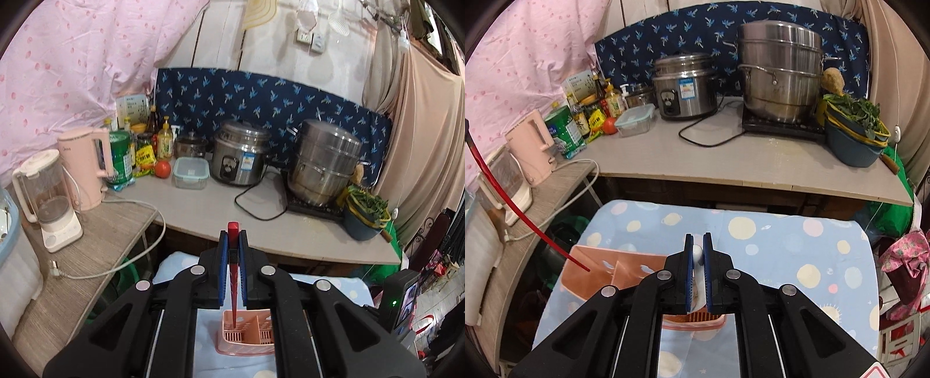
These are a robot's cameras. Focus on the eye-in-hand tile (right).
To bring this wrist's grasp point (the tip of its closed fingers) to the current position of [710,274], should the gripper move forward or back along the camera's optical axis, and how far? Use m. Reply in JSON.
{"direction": "back", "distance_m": 0.051}

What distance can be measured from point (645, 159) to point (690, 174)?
0.162m

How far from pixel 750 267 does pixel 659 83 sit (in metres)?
0.643

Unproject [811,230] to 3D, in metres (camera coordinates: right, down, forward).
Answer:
(0.232, 0.072, 0.312)

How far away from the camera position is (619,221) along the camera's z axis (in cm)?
40.2

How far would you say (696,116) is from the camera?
2.108 feet

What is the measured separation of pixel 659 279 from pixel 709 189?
0.520 metres

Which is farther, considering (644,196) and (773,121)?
(644,196)

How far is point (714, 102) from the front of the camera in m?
0.653

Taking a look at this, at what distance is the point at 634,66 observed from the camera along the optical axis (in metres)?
0.773

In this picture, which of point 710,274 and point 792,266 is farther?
point 792,266

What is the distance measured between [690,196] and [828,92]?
2.186ft

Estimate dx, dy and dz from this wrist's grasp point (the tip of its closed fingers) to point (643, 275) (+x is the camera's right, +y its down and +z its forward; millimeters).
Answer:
(-73, 67, 82)

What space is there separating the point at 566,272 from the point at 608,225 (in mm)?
245

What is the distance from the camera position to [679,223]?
0.375 m

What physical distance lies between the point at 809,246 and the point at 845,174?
257 millimetres

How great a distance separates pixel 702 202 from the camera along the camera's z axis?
2.210ft

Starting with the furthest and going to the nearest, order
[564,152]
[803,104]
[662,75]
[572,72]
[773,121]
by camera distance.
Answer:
[572,72]
[564,152]
[662,75]
[773,121]
[803,104]

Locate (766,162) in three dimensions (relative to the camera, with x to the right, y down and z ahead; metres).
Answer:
(0.171, -0.083, 0.431)

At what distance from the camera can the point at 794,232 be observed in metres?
0.317

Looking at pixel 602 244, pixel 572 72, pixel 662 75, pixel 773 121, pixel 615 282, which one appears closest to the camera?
pixel 615 282

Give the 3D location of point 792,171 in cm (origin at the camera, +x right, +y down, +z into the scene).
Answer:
(23.0, -5.9, 39.8)

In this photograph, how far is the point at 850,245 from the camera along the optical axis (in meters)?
0.267

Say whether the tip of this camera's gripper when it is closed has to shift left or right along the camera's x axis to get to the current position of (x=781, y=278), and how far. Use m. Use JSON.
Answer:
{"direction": "right", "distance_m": 0.138}

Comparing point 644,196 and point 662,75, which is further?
point 644,196

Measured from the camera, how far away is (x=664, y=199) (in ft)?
2.310

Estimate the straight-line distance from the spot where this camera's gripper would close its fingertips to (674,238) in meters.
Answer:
0.232
